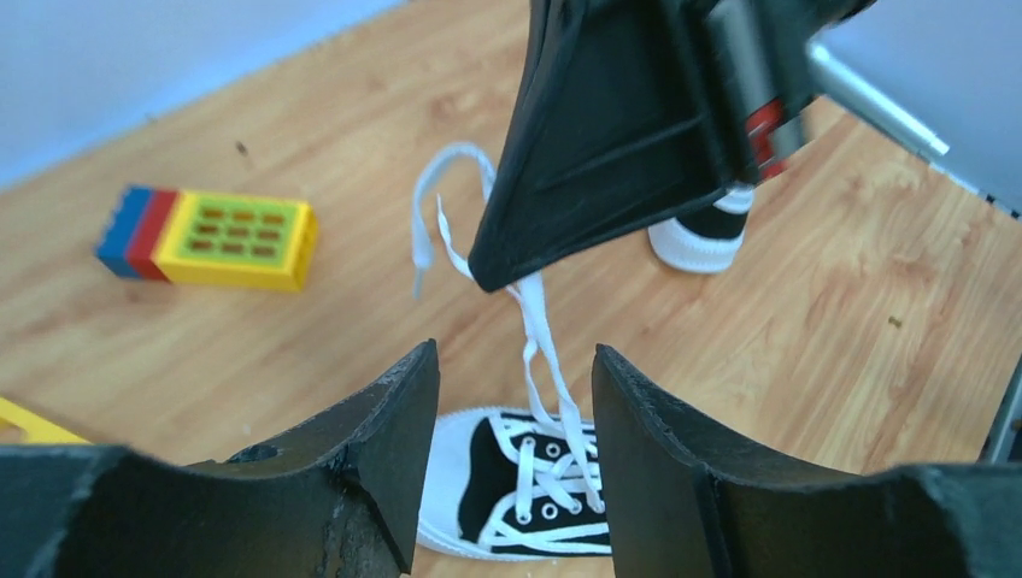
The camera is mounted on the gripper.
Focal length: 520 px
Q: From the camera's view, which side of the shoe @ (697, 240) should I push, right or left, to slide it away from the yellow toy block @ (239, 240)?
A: left
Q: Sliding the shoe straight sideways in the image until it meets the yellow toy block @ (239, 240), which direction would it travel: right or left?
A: left
